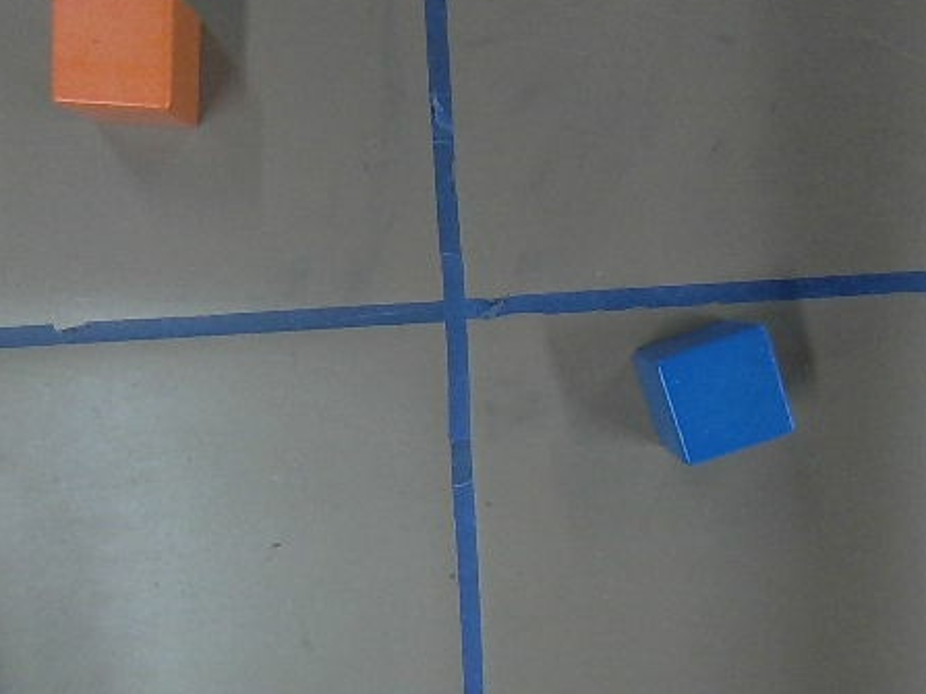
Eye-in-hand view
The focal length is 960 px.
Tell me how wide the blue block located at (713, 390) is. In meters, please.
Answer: 0.056 meters.
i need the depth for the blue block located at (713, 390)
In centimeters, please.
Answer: 41.1 centimeters.
